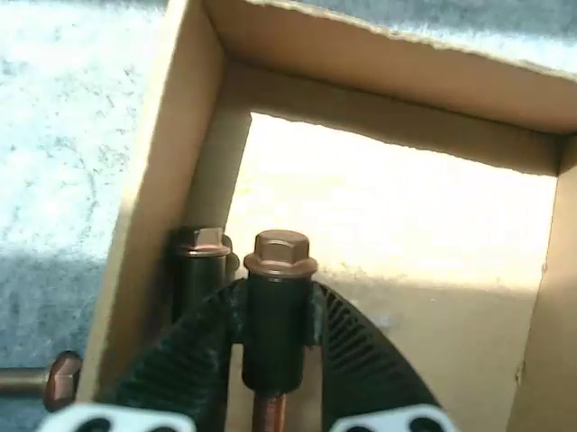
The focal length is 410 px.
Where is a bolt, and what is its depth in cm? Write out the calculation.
Location: (52, 382)
Endpoints: (38, 368), (49, 411)
Size in the image = sqrt((49 - 38)^2 + (411 - 368)^2) = 44 px
Real size: about 1.6 cm
Distance = focal length * real size / size in the image = 410 * 1.6 / 44 = 14.9 cm
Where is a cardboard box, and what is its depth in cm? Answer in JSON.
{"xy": [417, 155], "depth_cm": 16.0}
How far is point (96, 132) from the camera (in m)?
0.155
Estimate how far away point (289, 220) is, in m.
0.157
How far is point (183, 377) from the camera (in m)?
0.085
